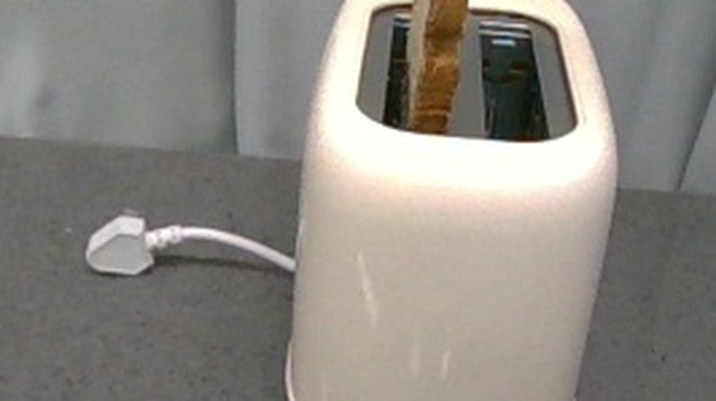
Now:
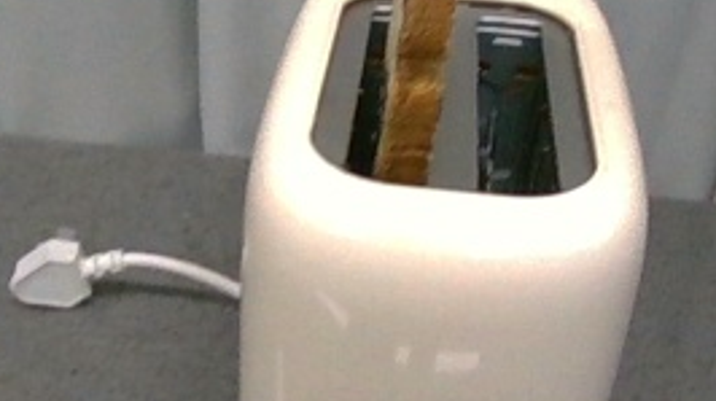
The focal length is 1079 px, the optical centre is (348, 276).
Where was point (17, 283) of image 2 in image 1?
[92, 253]
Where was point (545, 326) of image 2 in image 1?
[539, 244]
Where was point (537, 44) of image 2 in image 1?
[527, 43]
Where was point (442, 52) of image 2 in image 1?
[459, 33]
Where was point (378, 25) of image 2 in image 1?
[399, 29]
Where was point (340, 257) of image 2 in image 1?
[382, 190]
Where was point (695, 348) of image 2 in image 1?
[665, 304]
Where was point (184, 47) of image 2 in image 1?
[222, 62]
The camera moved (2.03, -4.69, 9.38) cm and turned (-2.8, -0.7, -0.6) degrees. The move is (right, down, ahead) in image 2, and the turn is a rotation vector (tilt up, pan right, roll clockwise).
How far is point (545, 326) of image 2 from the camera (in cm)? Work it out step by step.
In image 1: (539, 244)
Lens distortion: small
Without the rotation = (539, 244) rotated by (2.8, 0.7, 0.6) degrees = (554, 193)
Parallax in y = 193 - 326 = -133 px
Pixels from centre = 193 - 276 = -83 px
Depth = (focal length · move down - pixels from centre · move ahead) / parallax = (1079 · (-4.69) - (-83) · 9.38) / (-133) = (-5060.51 - (-778.54)) / (-133) = -4281.97 / (-133) = 32.2 cm
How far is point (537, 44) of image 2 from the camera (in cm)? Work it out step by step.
In image 1: (527, 43)
Lens distortion: small
Without the rotation = (527, 43) rotated by (2.8, 0.7, 0.6) degrees = (546, -11)
Parallax in y = -11 - 44 = -55 px
Pixels from centre = -11 - 276 = -287 px
Depth = (focal length · move down - pixels from centre · move ahead) / parallax = (1079 · (-4.69) - (-287) · 9.38) / (-55) = (-5060.51 - (-2692.06)) / (-55) = -2368.45 / (-55) = 43.1 cm
